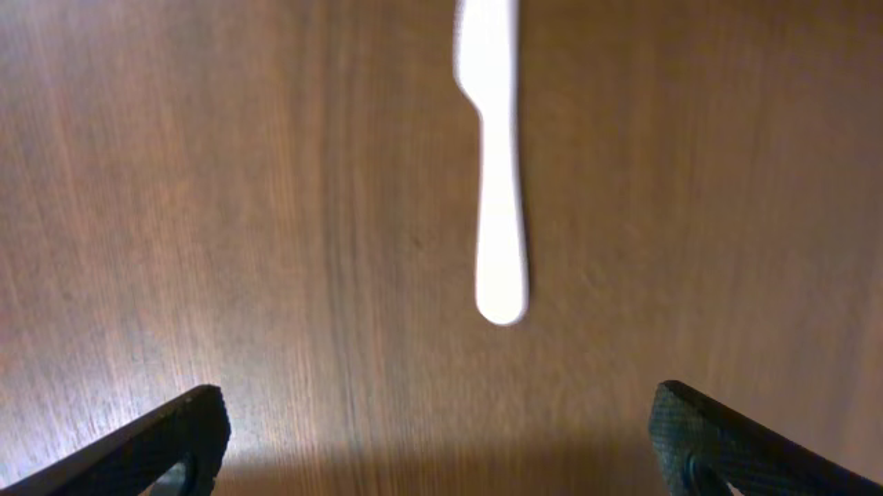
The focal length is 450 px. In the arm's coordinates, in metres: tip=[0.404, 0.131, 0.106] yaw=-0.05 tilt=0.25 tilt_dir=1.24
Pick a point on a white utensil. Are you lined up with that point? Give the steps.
White utensil: pixel (500, 219)
Spot straight below the gripper: (424, 268)
Gap right in the picture ≈ 0.034 m
Gap up in the picture ≈ 0.023 m
Picture right, in the arm's axes = (cos(yaw), sin(yaw)) = (cos(-0.05), sin(-0.05)) = (0.999, -0.050)
Picture up, in the arm's axes = (-sin(yaw), cos(yaw)) = (0.050, 0.999)
Move = gap right * picture right + gap up * picture up = 0.034 * (0.999, -0.050) + 0.023 * (0.050, 0.999) = (0.035, 0.021) m
Goal = tip + move = (0.404, 0.131) + (0.035, 0.021) = (0.439, 0.152) m
Distance to move = sqrt(0.035^2 + 0.021^2) = 0.041 m
Lined up (within 0.02 m)? 0.041 >= 0.02, so no
